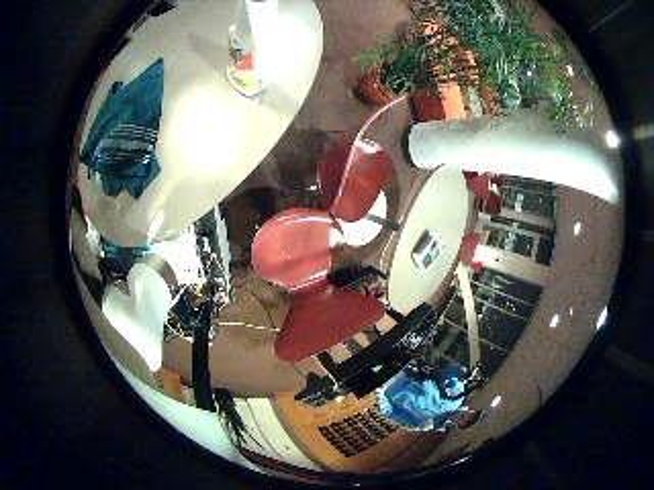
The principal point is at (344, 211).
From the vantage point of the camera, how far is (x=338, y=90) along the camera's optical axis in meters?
1.10

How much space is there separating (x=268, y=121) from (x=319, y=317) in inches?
27.63

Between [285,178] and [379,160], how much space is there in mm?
644

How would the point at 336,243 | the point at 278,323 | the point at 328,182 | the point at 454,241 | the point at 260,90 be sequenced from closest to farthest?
the point at 260,90 → the point at 328,182 → the point at 336,243 → the point at 454,241 → the point at 278,323

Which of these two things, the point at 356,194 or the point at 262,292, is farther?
the point at 262,292

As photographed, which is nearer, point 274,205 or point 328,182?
point 328,182

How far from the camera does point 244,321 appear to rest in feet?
3.15

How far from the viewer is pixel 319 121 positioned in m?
1.08

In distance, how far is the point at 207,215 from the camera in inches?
22.59

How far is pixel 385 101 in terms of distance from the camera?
3.623 ft

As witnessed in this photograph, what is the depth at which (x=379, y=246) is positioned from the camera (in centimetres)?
164.0

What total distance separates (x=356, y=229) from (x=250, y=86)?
1285 mm

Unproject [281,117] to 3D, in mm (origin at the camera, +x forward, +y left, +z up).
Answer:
(280, 135, 179)

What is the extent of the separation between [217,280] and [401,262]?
0.94 metres

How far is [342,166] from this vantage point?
38.8 cm

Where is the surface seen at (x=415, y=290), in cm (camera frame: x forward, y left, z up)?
(78.6, -41.6, -52.2)

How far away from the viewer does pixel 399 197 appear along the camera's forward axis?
1.71 metres
